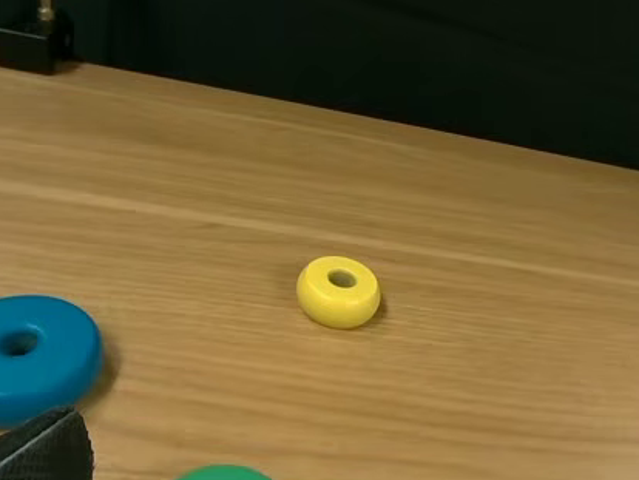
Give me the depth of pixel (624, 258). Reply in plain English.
Approximately 18.6 inches.

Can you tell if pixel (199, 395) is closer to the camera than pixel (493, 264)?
yep

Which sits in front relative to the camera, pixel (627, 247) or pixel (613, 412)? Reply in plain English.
Pixel (613, 412), I think.

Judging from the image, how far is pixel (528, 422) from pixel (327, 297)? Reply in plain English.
Roughly 5.0 inches.

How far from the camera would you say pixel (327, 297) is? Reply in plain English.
About 13.3 inches from the camera.

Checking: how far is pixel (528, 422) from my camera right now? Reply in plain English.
Close to 12.2 inches.

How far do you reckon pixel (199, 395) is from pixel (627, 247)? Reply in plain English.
That's roughly 15.0 inches.

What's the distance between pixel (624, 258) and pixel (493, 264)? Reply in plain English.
5.2 inches or so.

